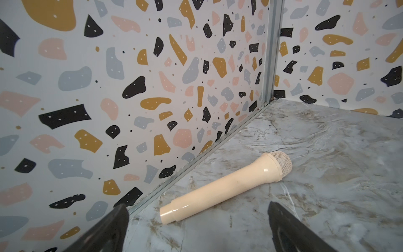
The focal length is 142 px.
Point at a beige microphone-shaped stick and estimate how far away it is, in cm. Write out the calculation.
Location: (226, 187)
Edges: (159, 211), (290, 159)
Span in pixels = √((290 − 159)² + (211 − 159)²) = 141 px
Real span ≈ 22.8 cm
Distance = focal length × real span / span in pixels = 142 × 22.8 / 141 = 23.0 cm
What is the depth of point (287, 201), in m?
0.226
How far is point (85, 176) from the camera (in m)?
0.242
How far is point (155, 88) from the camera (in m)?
0.282
